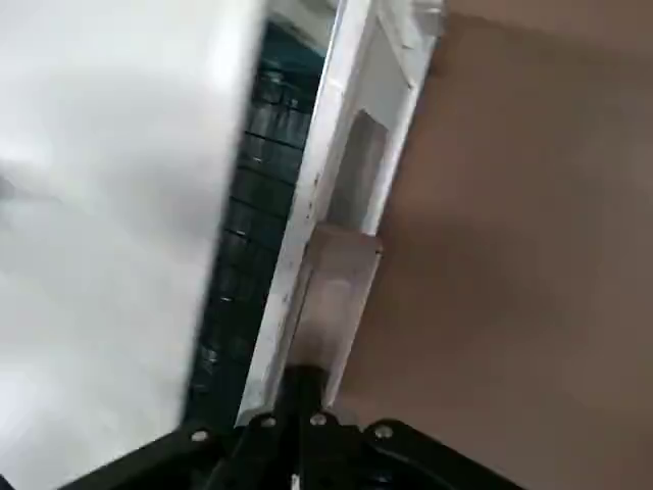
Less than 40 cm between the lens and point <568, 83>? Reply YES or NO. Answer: YES
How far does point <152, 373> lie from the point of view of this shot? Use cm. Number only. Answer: 20.2
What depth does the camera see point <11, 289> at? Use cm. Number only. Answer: 25.2
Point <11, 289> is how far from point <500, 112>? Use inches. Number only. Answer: 13.3
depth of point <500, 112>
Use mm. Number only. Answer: 260
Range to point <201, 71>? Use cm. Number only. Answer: 17.2
